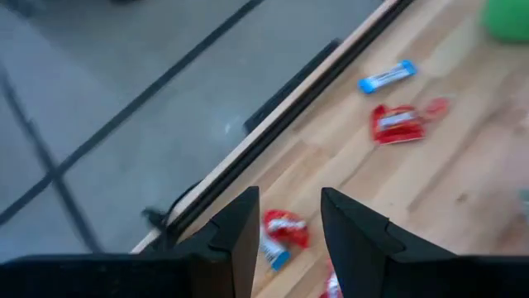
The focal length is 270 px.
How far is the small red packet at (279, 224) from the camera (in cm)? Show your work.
Actual span: about 6.8 cm
Endpoints: (264, 221), (308, 232)
Apparent span = sqrt((308 - 264)^2 + (232 - 221)^2) = 45 px
Distance from the camera = focal length * actual span / apparent span = 270 * 6.8 / 45 = 40.8 cm
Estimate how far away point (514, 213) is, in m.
0.374
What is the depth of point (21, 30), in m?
2.043
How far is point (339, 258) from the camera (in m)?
0.086
